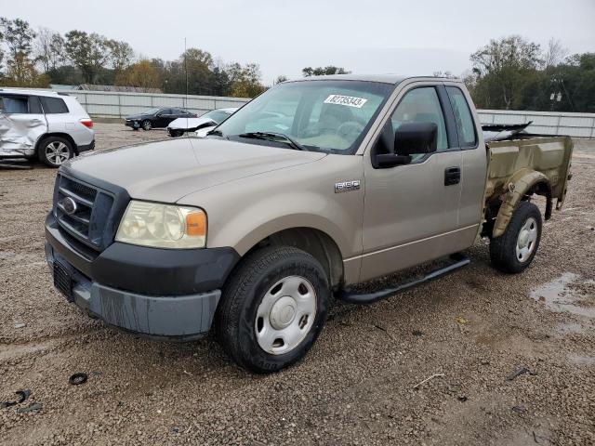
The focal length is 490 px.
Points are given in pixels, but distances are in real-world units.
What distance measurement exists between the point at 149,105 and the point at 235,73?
3558cm

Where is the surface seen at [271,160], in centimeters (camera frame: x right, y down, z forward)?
(-16, -40, 307)

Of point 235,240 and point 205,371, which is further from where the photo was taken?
point 205,371

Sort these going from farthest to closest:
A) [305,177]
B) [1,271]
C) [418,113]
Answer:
[1,271]
[418,113]
[305,177]

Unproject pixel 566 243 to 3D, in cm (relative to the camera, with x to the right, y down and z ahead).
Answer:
(355, 28, 640)

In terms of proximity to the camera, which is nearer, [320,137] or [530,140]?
[320,137]

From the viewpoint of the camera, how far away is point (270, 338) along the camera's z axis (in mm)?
2947

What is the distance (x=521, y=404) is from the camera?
9.45 feet

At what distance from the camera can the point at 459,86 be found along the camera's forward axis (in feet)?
14.1

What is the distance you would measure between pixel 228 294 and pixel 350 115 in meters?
1.62

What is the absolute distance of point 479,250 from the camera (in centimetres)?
594

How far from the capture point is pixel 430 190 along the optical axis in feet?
12.1

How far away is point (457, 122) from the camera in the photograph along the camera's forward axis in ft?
13.4

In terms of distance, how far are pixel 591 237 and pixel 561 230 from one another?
0.42 metres

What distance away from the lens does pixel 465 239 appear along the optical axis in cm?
425

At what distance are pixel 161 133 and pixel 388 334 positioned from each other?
24993 millimetres

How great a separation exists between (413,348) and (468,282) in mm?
1725

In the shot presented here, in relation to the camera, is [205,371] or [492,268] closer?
[205,371]

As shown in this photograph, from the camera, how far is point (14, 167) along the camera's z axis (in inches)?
438

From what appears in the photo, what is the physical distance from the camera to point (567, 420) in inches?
108

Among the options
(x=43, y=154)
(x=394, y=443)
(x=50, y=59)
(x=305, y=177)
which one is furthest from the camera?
(x=50, y=59)

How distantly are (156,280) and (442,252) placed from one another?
8.22ft

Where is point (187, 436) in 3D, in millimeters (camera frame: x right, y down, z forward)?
(-564, 1093, 2486)
